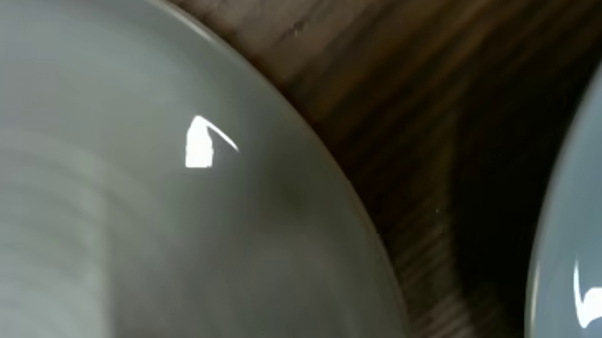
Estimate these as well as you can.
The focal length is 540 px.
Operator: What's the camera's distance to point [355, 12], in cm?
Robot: 10.0 centimetres.
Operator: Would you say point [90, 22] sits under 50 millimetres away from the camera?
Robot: No.
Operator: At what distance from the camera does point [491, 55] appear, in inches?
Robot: 4.0 inches.
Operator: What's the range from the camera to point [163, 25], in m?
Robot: 0.103 metres.
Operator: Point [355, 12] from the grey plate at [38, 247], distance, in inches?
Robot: 3.2 inches.
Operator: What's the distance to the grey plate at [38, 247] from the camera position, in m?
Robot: 0.114 metres.
